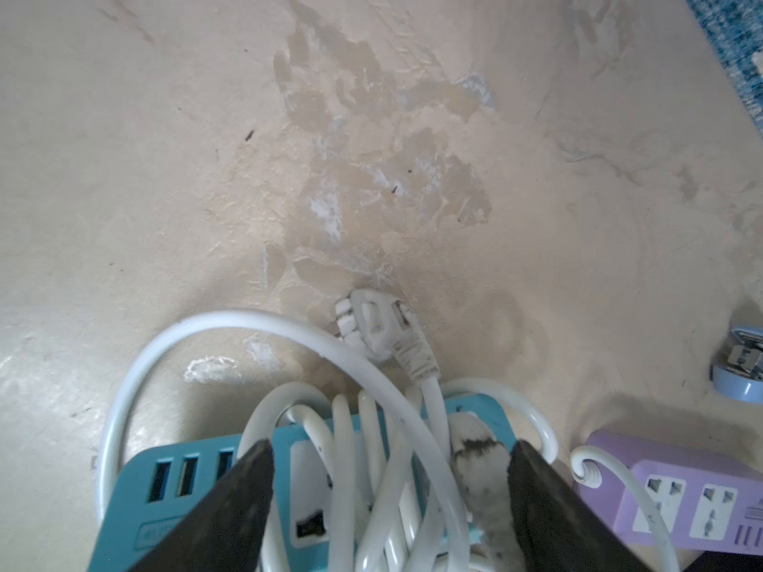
Quick check: is the hand left or right of the purple power strip in the frame?
a. left
b. right
Answer:
a
Relative to the photo, should the small blue stapler be pushed down or up so it arrives at the purple power strip?
a. up
b. down
Answer:
b
Suppose the gripper doesn't move. Would the small blue stapler need to move left to come in line with it?
a. No
b. Yes
Answer:
b
